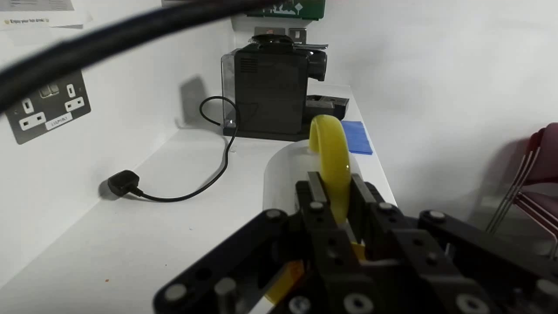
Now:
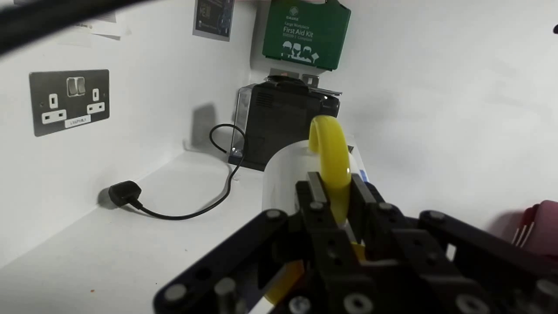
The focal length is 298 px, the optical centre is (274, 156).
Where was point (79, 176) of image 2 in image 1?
[74, 174]
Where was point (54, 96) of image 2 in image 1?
[27, 100]
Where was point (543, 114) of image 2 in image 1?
[547, 33]
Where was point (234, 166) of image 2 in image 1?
[230, 138]
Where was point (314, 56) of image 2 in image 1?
[298, 6]
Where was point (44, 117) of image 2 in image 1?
[23, 124]
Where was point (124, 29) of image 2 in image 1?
[84, 16]
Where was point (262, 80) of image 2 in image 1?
[246, 42]
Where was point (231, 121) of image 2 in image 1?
[221, 90]
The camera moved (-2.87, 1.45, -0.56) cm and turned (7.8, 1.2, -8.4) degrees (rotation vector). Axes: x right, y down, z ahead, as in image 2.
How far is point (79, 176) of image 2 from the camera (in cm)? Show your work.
In image 1: (74, 174)
Lens distortion: small
Corrected for the turn = (74, 174) rotated by (-7.8, -1.2, 8.4) degrees = (59, 185)
Shift in x = 59 − 79 = -20 px
Pixels from centre = 59 − 274 = -215 px
Depth = (focal length × move right − pixels from centre × move ahead) ÷ shift = (298 × (-2.87) − (-215) × (-0.56)) ÷ (-20) = (-855.26 − 120.4) ÷ (-20) = -975.66 ÷ (-20) = 48.8 cm
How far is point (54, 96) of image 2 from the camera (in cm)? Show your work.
In image 1: (27, 100)
Lens distortion: small
Corrected for the turn = (27, 100) rotated by (-7.8, -1.2, 8.4) degrees = (30, 105)
Shift in x = 30 − 54 = -24 px
Pixels from centre = 30 − 274 = -244 px
Depth = (focal length × move right − pixels from centre × move ahead) ÷ shift = (298 × (-2.87) − (-244) × (-0.56)) ÷ (-24) = (-855.26 − 136.64) ÷ (-24) = -991.9 ÷ (-24) = 41.3 cm
